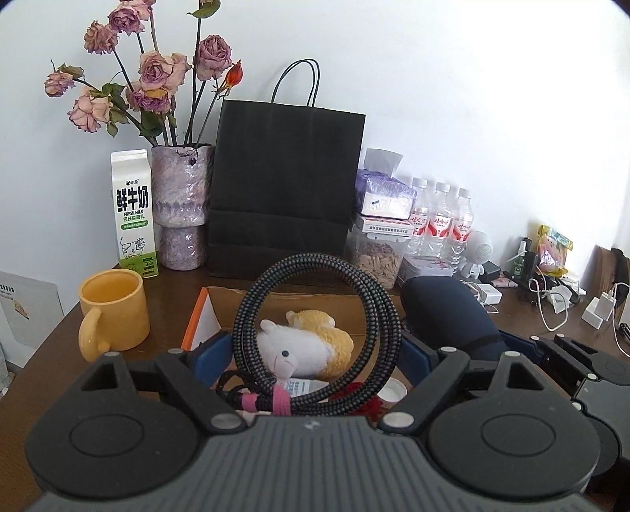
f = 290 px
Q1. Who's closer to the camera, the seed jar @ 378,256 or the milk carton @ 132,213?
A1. milk carton

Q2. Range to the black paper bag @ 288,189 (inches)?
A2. 19.8

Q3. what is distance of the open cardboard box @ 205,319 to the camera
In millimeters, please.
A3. 333

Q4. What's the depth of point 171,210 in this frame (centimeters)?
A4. 48.0

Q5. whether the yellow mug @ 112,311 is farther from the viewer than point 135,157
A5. No

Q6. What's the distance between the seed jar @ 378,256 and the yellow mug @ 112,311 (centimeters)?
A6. 45.9

